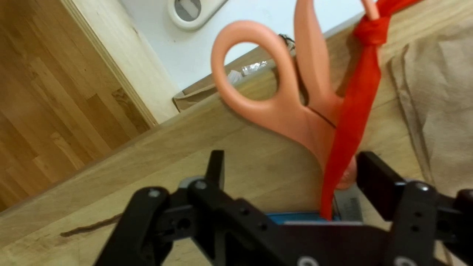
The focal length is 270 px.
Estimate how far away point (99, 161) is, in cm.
18.3
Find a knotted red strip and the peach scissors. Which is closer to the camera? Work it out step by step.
Knotted red strip: at (370, 31), depth ≈ 12.7 cm
Peach scissors: at (306, 123), depth ≈ 14.9 cm
Depths: 12.7 < 14.9
Closer: knotted red strip
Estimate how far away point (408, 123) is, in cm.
14.9
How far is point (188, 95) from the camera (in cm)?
31.4
